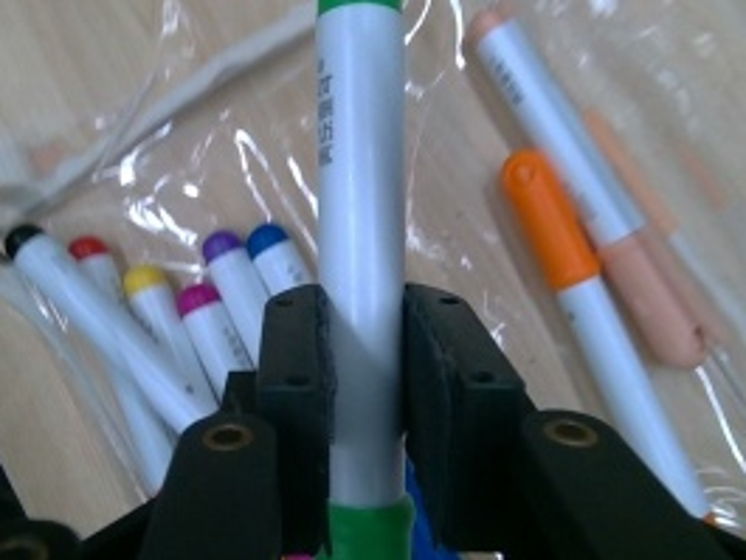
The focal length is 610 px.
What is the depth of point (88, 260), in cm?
21.0
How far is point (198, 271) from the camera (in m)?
0.218
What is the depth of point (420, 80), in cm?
21.7
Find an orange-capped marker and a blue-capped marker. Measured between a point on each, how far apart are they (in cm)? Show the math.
Orange-capped marker: at (530, 187), depth ≈ 19.7 cm
Blue-capped marker: at (274, 254), depth ≈ 20.2 cm
Gap across the image ≈ 8.5 cm
Depth gap = 20.2 − 19.7 = 0.5 cm
Total distance = √(gap across the image² + depth gap²) = √(8.5² + 0.5²) = 8.5 cm
